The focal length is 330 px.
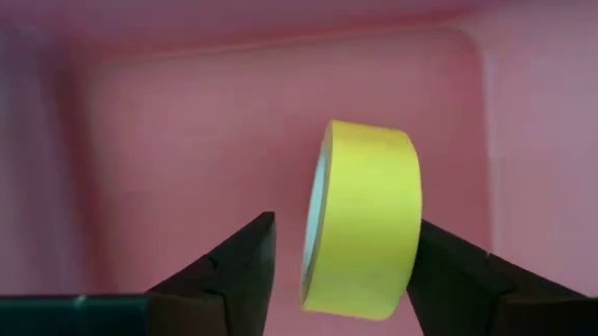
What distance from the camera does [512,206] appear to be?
0.141 meters

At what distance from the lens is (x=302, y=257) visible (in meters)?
0.145

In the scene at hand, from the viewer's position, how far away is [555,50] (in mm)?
133

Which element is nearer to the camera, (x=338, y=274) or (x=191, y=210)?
(x=338, y=274)

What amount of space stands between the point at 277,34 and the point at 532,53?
104 mm

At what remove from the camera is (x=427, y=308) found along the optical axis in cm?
8.3

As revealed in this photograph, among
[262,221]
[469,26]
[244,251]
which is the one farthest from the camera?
[469,26]

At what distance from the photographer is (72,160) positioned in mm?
134

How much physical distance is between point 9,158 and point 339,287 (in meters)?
0.129

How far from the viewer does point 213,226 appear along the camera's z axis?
0.469 feet

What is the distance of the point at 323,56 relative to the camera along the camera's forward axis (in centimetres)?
13.6

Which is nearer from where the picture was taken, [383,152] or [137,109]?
[383,152]

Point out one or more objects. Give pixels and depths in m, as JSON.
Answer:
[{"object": "yellow tape", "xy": [362, 220], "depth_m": 0.081}]

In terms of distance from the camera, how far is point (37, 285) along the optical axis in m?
0.134

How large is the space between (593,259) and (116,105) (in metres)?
0.215

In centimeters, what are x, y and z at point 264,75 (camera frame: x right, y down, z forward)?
(-1.4, -3.8, 13.6)

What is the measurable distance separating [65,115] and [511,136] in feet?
0.596

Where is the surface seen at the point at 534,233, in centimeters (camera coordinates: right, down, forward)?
(10.2, 2.9, 14.2)
